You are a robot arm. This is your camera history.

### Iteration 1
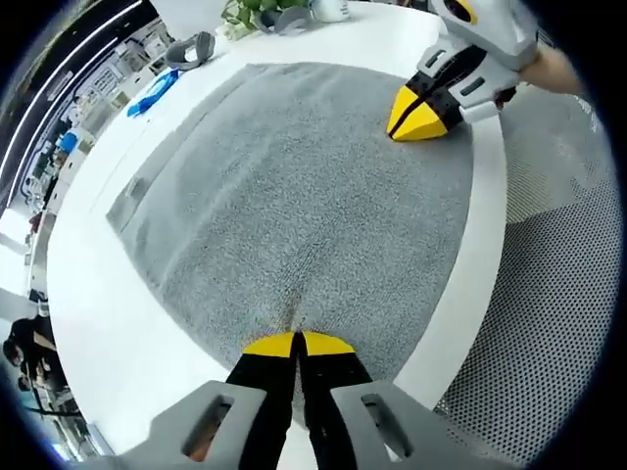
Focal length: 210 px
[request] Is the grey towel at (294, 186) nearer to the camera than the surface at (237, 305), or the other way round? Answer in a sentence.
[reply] Weighing the surface at (237, 305) against the grey towel at (294, 186) for camera distance, the nearer is the surface at (237, 305).

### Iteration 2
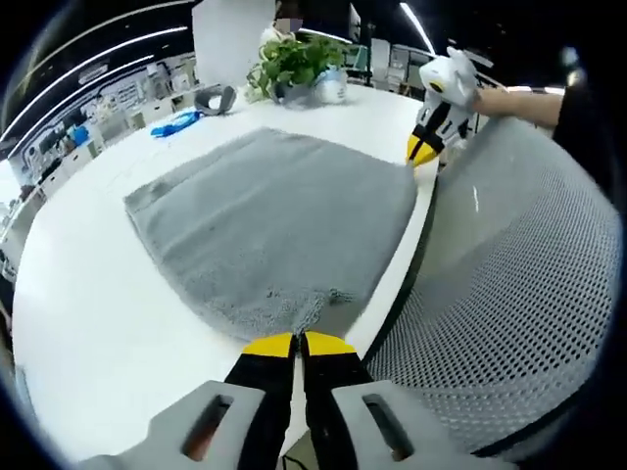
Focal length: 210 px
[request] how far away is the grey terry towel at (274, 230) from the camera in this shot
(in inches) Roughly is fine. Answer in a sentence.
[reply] The grey terry towel at (274, 230) is at a depth of 8 inches.
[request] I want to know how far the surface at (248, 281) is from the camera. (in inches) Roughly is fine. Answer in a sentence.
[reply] From where the picture was taken, the surface at (248, 281) is about 7 inches away.

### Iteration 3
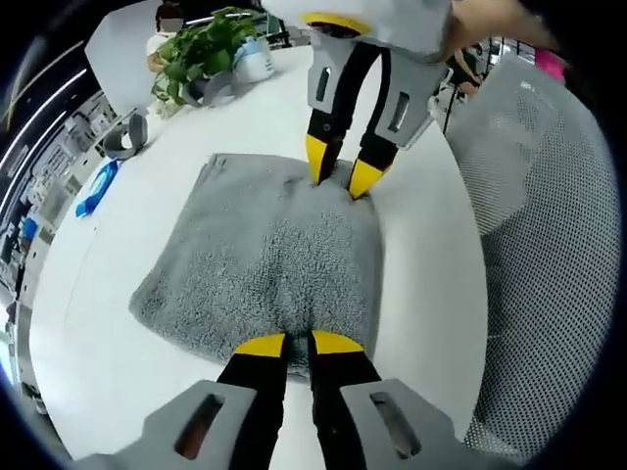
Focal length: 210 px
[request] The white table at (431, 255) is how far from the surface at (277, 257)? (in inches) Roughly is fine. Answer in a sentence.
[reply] Measured in 3D, the distance from the surface at (277, 257) to the white table at (431, 255) is 5 inches.
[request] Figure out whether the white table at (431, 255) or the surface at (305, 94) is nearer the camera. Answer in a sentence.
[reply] Of the surface at (305, 94) and the white table at (431, 255), the lower depth value goes to the white table at (431, 255).
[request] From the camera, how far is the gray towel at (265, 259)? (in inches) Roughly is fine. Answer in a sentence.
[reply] Seen from the camera, the gray towel at (265, 259) lies at a depth of 5 inches.
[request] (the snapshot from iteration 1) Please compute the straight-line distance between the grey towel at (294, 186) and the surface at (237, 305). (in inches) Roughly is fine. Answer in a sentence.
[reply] Between the grey towel at (294, 186) and the surface at (237, 305), the distance is 4 inches.
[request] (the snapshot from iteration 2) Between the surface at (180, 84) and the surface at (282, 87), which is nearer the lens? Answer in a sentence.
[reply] Comparing the surface at (282, 87) with the surface at (180, 84), the nearer to the camera is the surface at (282, 87).
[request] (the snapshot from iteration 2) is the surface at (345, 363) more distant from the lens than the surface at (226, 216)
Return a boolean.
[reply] False
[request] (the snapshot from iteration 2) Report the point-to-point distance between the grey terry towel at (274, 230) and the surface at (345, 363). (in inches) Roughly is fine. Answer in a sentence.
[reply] From the grey terry towel at (274, 230) to the surface at (345, 363) it is 6 inches.
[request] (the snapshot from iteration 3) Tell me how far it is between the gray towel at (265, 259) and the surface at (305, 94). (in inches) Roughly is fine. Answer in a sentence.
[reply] The actual distance between the gray towel at (265, 259) and the surface at (305, 94) is close to 15 inches.
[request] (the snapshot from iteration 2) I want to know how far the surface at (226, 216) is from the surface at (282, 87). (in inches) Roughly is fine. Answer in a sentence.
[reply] As the crow flies, the surface at (226, 216) to the surface at (282, 87) is 26 inches.
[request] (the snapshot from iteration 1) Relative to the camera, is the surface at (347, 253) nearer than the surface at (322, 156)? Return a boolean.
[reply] True
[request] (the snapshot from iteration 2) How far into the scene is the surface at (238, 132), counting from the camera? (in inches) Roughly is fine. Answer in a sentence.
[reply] The camera sees the surface at (238, 132) at a depth of 17 inches.
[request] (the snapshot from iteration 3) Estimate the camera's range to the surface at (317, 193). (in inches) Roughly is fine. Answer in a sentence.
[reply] From where the picture was taken, the surface at (317, 193) is about 6 inches away.
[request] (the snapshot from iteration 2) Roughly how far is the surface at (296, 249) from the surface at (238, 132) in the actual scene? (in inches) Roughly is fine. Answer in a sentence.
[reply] The 3D distance between the surface at (296, 249) and the surface at (238, 132) comes to 15 inches.
